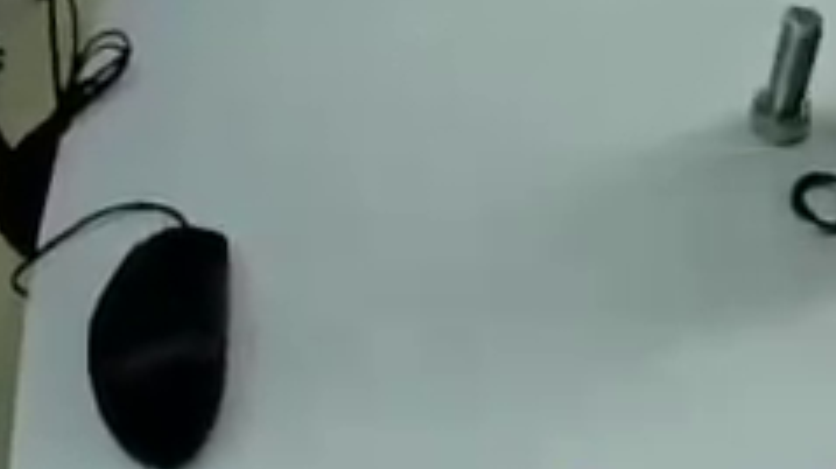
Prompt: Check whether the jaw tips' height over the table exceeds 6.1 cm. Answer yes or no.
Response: yes

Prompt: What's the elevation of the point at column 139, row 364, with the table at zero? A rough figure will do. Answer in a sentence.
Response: It's 3 cm up.

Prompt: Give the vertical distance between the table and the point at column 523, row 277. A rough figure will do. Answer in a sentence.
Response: Its height is 0 cm.

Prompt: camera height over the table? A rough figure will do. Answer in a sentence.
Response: It's 27 cm up.

